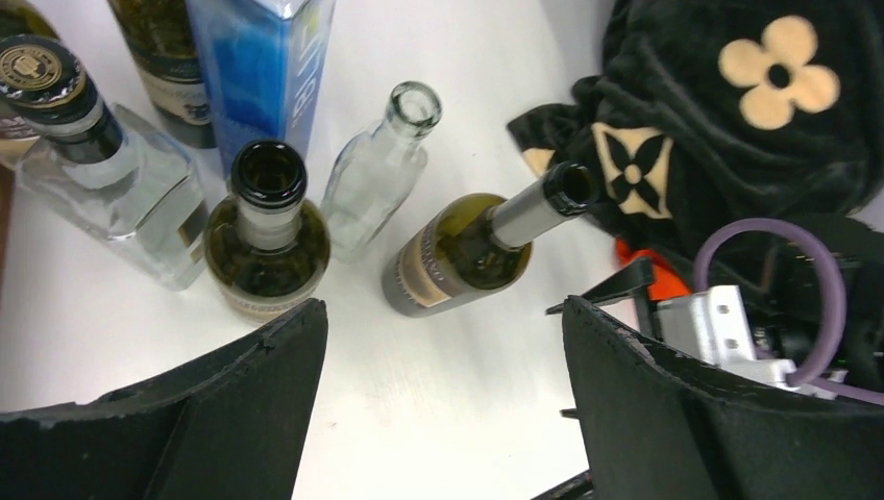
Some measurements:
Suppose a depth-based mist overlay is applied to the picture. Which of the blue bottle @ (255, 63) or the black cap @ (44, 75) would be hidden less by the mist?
The black cap
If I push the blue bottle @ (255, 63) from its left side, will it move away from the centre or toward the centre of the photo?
Toward the centre
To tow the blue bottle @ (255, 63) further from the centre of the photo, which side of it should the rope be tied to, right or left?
Left
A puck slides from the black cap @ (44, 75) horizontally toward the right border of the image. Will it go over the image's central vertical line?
Yes
